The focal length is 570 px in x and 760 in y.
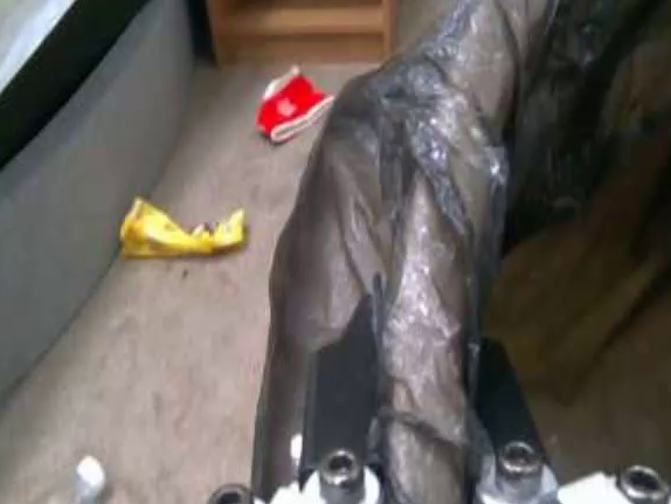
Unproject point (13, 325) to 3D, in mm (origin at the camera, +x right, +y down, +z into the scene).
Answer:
(-422, 73, 747)

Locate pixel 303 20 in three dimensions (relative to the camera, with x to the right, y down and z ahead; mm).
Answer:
(-73, -396, 1338)

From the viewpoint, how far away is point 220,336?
31.32 inches

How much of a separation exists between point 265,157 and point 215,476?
1.786ft

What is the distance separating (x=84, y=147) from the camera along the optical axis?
84.2cm

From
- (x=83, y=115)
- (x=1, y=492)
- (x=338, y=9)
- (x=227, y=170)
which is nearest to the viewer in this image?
(x=1, y=492)

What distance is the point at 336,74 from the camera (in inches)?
50.23

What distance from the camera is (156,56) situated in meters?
1.044

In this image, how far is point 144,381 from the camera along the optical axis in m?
0.752

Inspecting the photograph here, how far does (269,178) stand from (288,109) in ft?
0.531

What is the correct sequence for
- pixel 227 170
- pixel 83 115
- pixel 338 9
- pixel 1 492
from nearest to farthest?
pixel 1 492, pixel 83 115, pixel 227 170, pixel 338 9

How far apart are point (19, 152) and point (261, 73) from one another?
649 millimetres

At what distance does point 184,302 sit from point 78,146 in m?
0.223

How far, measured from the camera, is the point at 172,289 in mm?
865

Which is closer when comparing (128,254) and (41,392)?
(41,392)

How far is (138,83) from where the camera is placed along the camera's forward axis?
985mm

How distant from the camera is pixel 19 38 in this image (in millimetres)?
576

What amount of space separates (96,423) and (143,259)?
25.5 centimetres

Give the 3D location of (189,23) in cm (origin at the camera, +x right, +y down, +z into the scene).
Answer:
(-31.3, -36.7, 126.1)

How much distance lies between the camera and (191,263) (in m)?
0.903

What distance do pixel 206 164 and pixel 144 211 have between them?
0.604ft

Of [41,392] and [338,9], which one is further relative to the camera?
[338,9]

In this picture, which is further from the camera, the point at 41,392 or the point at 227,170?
the point at 227,170
